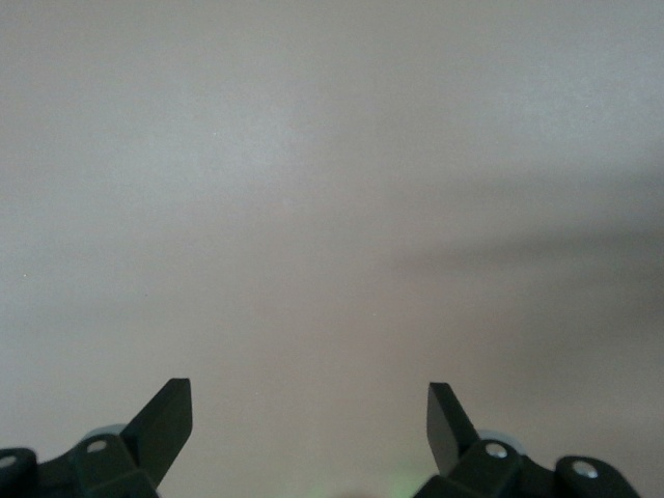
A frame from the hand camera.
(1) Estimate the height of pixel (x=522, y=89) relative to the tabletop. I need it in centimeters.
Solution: 0.0
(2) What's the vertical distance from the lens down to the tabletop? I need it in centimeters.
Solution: 57.0
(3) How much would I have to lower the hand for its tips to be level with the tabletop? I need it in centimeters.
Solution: 42.3
